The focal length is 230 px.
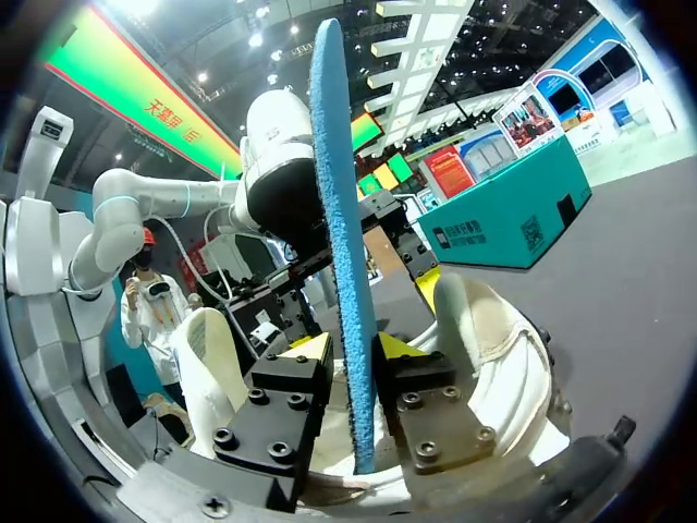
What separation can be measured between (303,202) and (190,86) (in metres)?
6.26

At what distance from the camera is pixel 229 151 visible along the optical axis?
5.58 meters

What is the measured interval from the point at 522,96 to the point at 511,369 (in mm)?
7820

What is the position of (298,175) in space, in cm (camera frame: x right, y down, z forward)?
(-3.6, -5.0, 14.5)

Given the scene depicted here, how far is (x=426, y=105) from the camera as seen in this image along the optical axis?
6882 mm

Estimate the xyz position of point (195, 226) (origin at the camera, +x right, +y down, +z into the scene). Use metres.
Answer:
(-4.052, -0.636, 4.904)

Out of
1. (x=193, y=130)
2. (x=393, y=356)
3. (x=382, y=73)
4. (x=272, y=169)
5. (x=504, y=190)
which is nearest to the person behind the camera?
(x=393, y=356)

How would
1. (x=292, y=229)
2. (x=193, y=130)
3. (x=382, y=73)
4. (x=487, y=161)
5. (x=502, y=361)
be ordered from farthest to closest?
(x=487, y=161), (x=382, y=73), (x=193, y=130), (x=292, y=229), (x=502, y=361)

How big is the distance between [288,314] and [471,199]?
1.039ft

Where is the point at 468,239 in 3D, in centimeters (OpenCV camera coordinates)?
(21.9, -2.2, 40.1)

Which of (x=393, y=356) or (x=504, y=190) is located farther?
(x=504, y=190)

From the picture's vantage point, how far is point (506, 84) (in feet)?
19.10

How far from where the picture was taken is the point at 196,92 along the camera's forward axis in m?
3.56

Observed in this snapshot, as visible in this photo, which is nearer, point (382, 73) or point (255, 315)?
point (255, 315)

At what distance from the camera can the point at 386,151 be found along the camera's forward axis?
25.873 feet

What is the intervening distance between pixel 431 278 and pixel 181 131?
21.682ft

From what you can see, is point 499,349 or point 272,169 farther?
point 272,169

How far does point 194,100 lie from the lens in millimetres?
3696

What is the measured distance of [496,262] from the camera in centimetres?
34.5

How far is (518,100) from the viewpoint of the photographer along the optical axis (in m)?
4.34

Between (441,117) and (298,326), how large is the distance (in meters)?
9.36

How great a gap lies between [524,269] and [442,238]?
0.25 meters

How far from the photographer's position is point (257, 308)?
2.18m
